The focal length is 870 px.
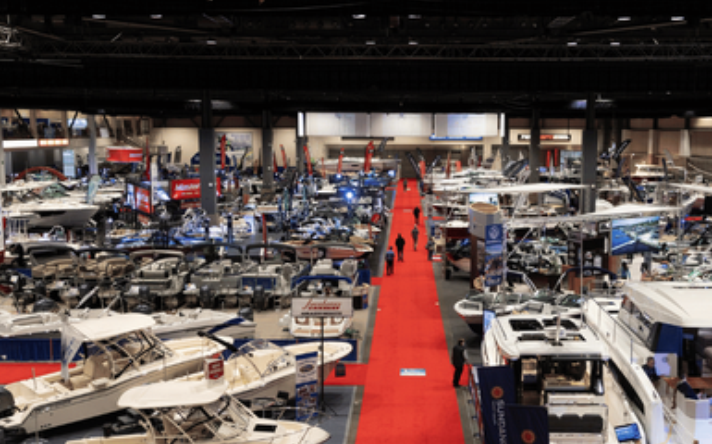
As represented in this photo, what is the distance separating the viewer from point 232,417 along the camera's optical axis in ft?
38.6

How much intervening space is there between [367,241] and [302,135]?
24525 mm

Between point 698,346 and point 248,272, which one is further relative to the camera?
point 248,272

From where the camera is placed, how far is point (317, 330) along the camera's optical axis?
18.5 meters

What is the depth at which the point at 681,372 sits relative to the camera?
1219 centimetres

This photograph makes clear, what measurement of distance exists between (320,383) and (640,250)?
1422 cm

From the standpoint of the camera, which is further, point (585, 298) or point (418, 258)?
point (418, 258)

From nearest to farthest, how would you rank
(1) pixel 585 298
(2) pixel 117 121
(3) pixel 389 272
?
(1) pixel 585 298
(3) pixel 389 272
(2) pixel 117 121

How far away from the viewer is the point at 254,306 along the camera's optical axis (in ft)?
78.6

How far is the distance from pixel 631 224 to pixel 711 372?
10.9 metres

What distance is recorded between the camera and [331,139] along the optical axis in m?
76.1

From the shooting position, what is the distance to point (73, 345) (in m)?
14.8

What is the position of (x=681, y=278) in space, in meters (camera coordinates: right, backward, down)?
(8.94, -23.37, 1.54)

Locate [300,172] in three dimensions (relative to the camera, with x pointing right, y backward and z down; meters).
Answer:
(-3.26, -52.75, -2.87)

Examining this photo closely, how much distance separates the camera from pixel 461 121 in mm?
60924

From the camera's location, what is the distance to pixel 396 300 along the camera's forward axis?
25384mm

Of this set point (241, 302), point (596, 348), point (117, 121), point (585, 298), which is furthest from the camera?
point (117, 121)

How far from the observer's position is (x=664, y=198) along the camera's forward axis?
3574 centimetres

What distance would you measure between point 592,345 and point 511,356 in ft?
4.01

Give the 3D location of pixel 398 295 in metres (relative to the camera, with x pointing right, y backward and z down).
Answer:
(1.30, -26.22, 2.22)

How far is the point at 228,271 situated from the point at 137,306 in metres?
3.79

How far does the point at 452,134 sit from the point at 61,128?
2908 cm
